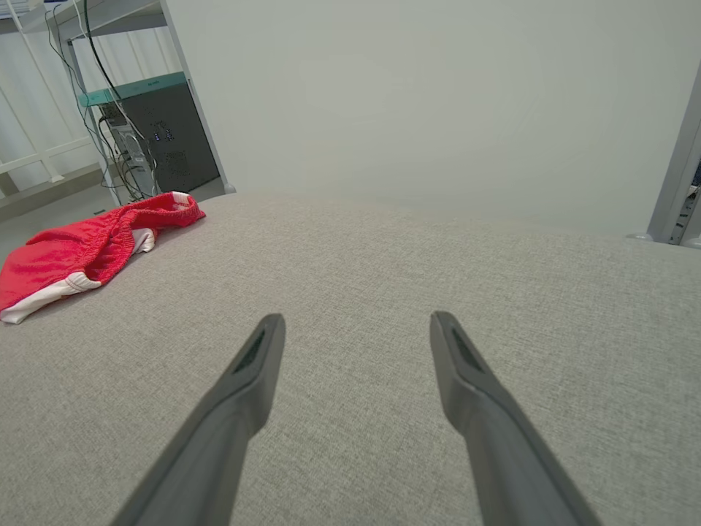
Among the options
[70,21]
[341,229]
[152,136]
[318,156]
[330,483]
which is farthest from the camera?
[152,136]

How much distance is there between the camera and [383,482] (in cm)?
14.7

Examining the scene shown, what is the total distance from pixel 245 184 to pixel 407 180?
19.41 inches

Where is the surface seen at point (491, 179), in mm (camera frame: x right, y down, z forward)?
(237, -140, 618)

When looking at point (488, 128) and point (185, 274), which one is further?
point (488, 128)

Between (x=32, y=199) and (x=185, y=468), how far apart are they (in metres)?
2.757

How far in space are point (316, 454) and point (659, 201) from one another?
58.7 cm

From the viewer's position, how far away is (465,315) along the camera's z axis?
0.228m

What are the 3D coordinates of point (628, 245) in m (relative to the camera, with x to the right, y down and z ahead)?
(0.227, -0.014, 0.291)

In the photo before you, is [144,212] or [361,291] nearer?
[361,291]

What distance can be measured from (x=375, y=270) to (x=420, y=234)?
0.269 ft

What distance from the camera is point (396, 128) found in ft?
2.203

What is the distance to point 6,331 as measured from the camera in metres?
0.320

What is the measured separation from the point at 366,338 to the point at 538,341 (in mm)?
99

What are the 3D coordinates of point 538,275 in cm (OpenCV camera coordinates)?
(13.4, 0.9, 25.6)

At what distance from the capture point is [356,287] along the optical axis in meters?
0.273

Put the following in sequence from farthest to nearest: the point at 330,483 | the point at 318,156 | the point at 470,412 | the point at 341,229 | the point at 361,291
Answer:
the point at 318,156
the point at 341,229
the point at 361,291
the point at 330,483
the point at 470,412

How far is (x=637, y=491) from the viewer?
5.08 inches

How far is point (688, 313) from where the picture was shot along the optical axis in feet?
0.679

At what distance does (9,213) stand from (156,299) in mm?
2458

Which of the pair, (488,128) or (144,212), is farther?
(488,128)

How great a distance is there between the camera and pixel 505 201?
0.620m

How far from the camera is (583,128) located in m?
0.510
